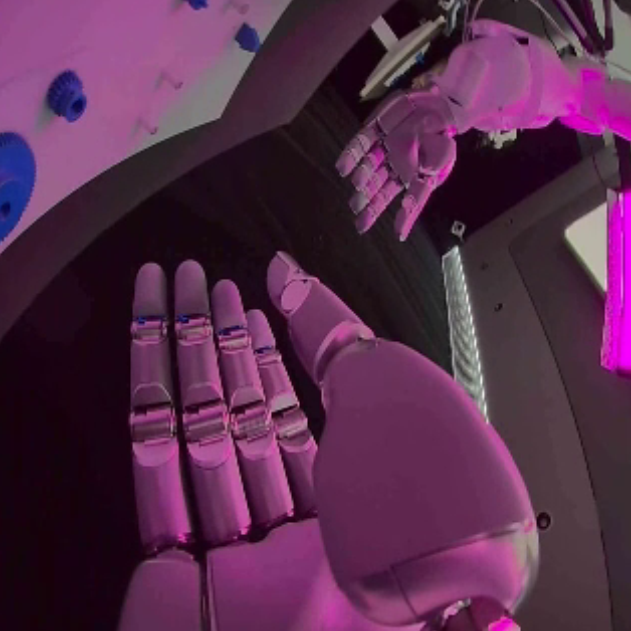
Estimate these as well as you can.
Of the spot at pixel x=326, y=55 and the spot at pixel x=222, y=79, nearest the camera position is the spot at pixel x=222, y=79.
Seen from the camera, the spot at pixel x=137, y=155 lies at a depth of 25 cm.
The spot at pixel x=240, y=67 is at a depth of 29 cm.
